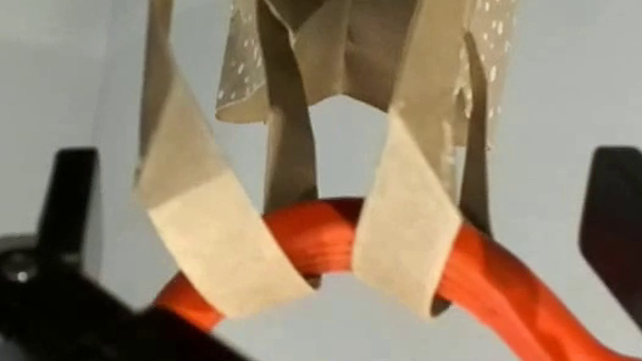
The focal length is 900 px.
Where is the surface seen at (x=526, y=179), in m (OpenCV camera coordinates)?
(0.156, -0.002, 0.732)

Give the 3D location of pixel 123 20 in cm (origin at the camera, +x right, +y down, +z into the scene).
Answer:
(-34.1, -27.8, 151.0)

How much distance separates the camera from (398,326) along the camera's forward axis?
84.9cm

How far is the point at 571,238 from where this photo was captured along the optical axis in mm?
692

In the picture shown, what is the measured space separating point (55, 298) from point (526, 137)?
25.89 inches

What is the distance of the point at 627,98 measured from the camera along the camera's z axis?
2.178 feet

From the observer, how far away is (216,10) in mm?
1218

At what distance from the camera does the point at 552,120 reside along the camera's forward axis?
71.7cm

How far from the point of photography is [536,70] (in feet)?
2.414

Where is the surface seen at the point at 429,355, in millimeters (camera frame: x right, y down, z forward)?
(89, 149, 810)

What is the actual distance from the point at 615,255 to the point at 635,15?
551mm

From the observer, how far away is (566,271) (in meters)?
0.693

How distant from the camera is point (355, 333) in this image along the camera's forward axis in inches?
35.31

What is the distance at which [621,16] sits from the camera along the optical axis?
679mm
